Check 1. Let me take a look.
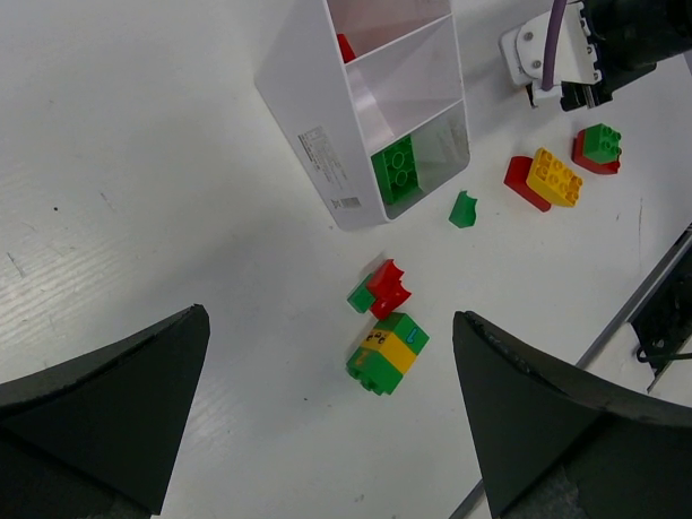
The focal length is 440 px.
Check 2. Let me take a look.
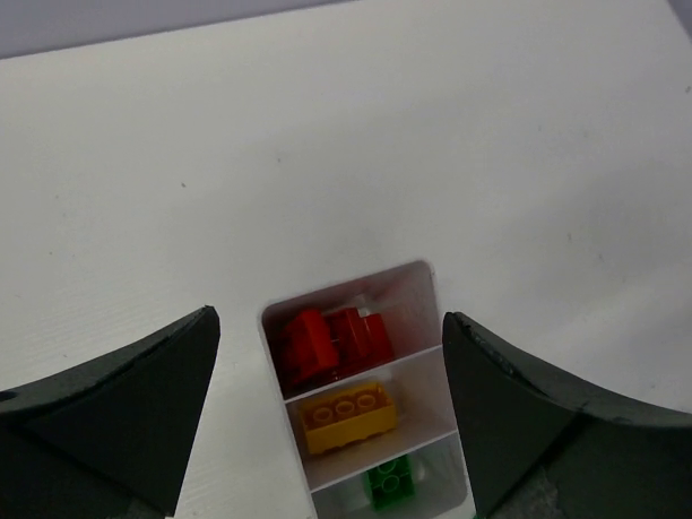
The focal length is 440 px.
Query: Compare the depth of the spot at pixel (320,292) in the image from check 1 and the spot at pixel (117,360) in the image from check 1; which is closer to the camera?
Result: the spot at pixel (117,360) in the image from check 1
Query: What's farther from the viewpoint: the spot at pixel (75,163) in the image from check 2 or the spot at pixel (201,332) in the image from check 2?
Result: the spot at pixel (75,163) in the image from check 2
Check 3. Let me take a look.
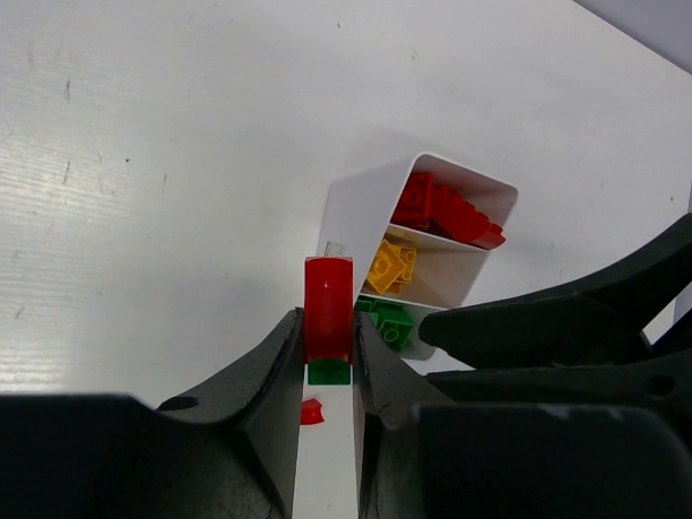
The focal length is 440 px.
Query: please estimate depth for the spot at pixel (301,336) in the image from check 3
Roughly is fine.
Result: approx. 124 mm
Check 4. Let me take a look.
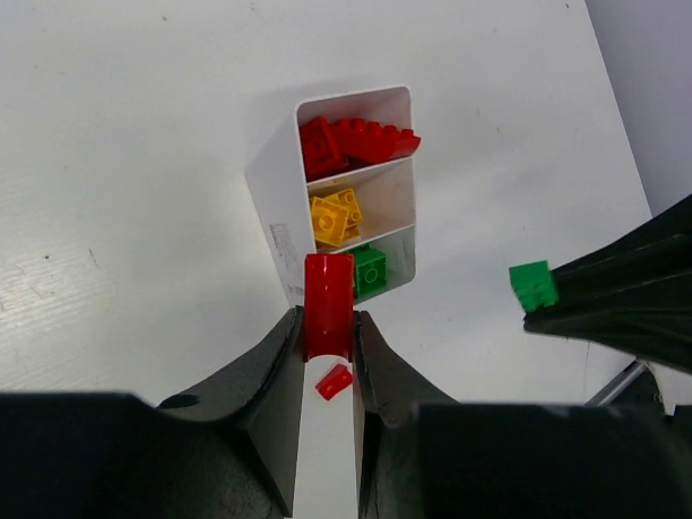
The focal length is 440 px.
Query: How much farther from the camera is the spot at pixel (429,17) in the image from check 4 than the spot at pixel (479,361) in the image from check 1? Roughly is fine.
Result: 385 mm
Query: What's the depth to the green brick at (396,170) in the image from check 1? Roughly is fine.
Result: approx. 356 mm
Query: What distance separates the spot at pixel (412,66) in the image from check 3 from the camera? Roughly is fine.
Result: approx. 433 mm
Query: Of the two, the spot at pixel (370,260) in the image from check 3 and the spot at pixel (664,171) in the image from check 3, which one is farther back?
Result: the spot at pixel (664,171) in the image from check 3
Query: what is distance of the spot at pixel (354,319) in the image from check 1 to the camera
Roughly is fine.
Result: approx. 365 mm
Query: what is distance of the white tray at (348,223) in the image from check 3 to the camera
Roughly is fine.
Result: approx. 348 mm
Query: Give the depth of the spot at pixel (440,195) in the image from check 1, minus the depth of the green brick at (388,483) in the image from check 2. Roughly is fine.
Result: 112 mm
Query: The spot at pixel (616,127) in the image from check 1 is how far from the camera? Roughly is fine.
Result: approx. 537 mm
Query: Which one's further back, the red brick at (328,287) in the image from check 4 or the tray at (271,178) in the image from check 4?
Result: the tray
